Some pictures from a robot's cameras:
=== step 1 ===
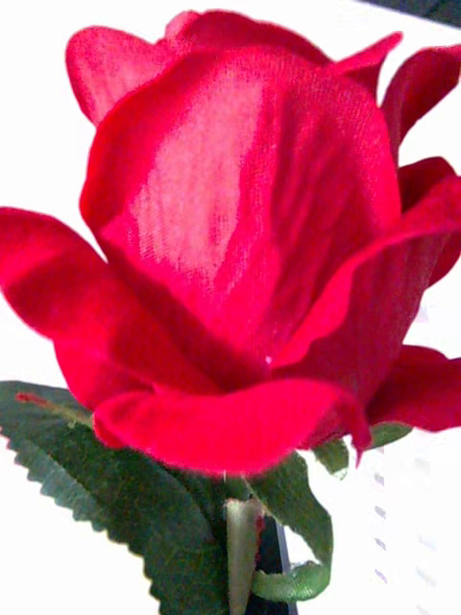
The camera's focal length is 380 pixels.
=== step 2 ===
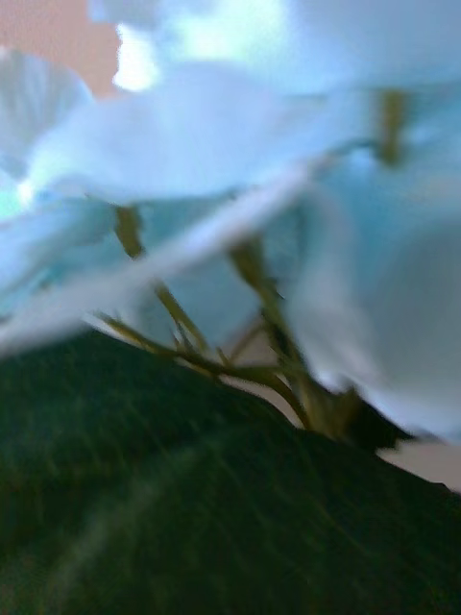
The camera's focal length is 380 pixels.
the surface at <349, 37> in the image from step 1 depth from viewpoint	31.1 cm
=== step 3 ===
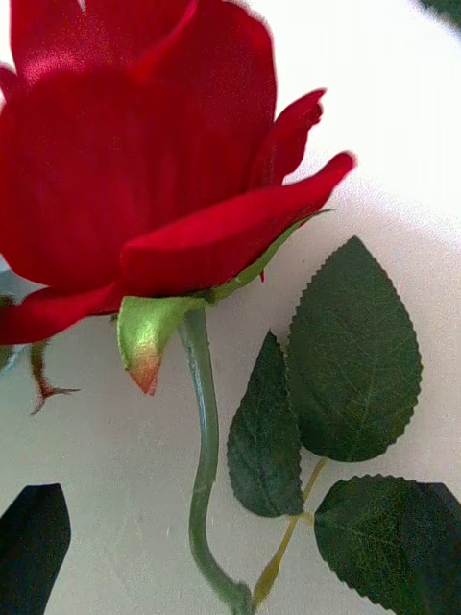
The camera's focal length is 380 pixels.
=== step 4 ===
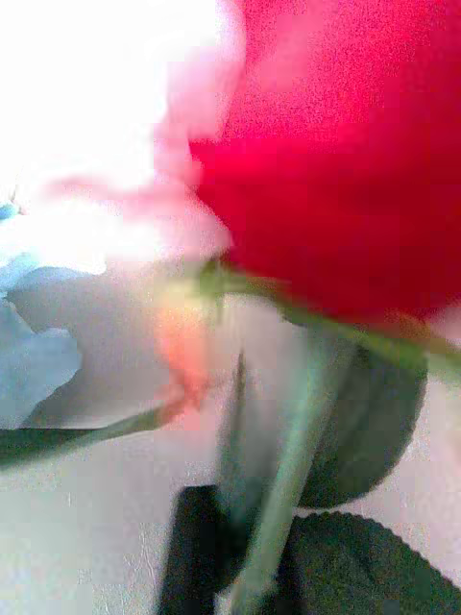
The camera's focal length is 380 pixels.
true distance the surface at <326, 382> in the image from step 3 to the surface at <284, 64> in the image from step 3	11.7 cm
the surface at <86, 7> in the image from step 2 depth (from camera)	13.1 cm
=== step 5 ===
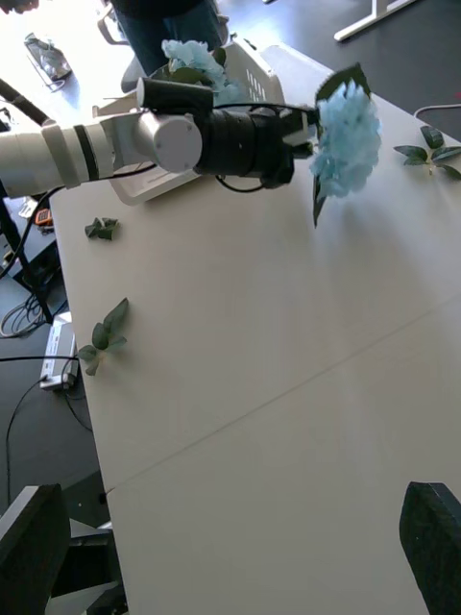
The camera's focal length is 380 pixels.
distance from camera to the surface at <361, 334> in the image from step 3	12.9 cm
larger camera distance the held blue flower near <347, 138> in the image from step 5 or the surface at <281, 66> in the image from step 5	the surface at <281, 66> in the image from step 5
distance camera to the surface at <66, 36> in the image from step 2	13.1 cm
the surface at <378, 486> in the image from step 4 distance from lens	10.4 cm
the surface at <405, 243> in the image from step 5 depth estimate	54.8 cm
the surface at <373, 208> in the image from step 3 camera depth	13.5 cm
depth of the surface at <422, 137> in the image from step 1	33.5 cm
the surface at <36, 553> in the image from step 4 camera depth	10.5 cm
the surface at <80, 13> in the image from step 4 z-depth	13.0 cm
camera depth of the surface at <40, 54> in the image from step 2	13.2 cm
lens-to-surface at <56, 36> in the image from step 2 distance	13.1 cm
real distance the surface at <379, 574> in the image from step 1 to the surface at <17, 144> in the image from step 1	39.4 cm
